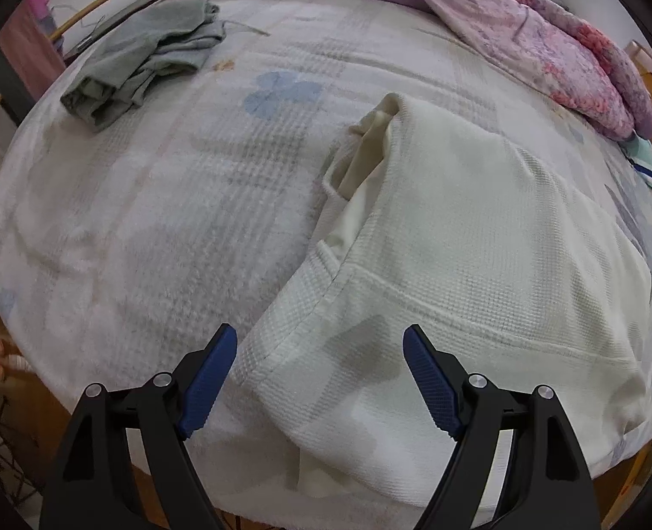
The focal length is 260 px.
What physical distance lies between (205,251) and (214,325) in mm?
57

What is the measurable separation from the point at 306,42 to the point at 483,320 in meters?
0.398

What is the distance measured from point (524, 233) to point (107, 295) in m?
0.344

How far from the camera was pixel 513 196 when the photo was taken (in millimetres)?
157

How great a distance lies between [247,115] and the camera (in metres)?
0.226

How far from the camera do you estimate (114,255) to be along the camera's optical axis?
181mm

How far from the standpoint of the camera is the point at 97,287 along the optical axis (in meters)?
0.172

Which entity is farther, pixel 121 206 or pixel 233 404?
pixel 121 206

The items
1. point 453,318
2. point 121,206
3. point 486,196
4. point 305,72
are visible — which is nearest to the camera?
point 453,318

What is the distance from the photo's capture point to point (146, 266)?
7.16 inches

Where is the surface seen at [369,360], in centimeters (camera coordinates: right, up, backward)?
(2.3, -5.0, -12.9)

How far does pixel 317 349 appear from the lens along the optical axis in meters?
0.129

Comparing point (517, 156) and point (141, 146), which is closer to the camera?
point (517, 156)

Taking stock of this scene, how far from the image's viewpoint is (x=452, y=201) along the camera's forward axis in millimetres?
148

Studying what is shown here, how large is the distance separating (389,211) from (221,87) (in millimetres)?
256

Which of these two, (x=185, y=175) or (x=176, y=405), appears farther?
(x=185, y=175)

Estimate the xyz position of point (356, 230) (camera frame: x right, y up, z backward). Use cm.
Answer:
(1.6, 1.9, -14.0)

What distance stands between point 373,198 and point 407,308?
0.063 m

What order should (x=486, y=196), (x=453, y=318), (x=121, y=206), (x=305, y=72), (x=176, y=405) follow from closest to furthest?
(x=176, y=405) → (x=453, y=318) → (x=486, y=196) → (x=121, y=206) → (x=305, y=72)

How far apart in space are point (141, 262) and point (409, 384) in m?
0.219

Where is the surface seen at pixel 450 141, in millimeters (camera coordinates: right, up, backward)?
(87, 85, -153)

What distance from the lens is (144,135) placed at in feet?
0.711

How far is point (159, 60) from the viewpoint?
196mm
